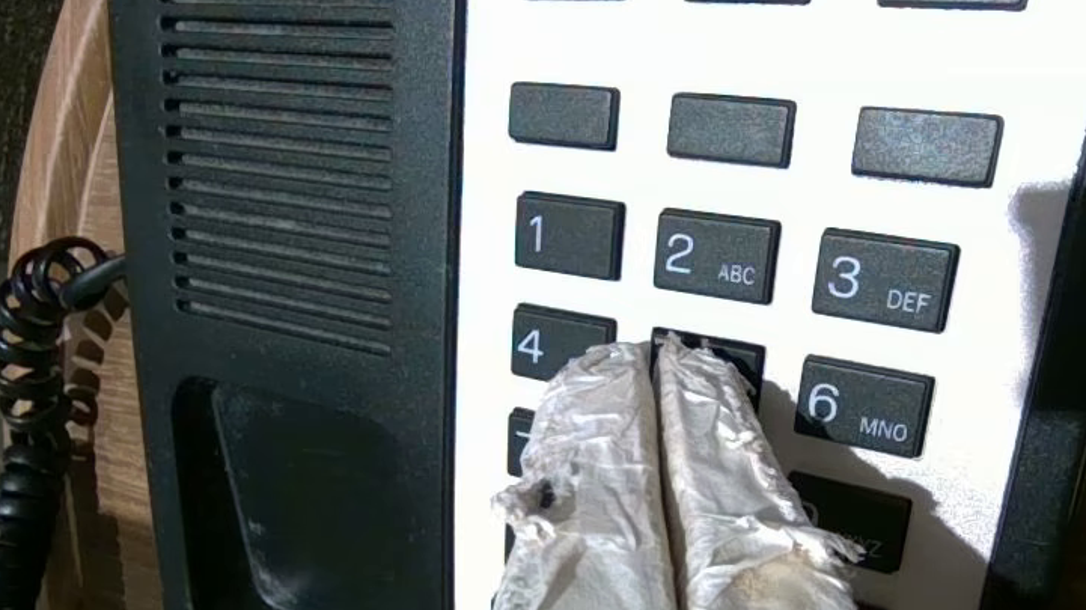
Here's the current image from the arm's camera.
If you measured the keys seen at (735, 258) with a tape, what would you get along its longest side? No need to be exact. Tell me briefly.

15 millimeters.

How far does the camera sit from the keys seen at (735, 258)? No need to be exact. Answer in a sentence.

It's 116 millimeters away.

